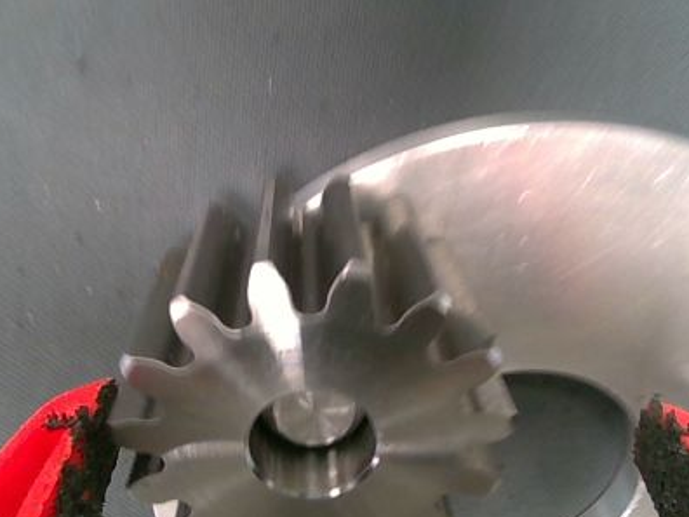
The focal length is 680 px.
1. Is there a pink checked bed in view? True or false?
false
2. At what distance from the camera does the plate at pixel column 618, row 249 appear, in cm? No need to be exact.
11 cm
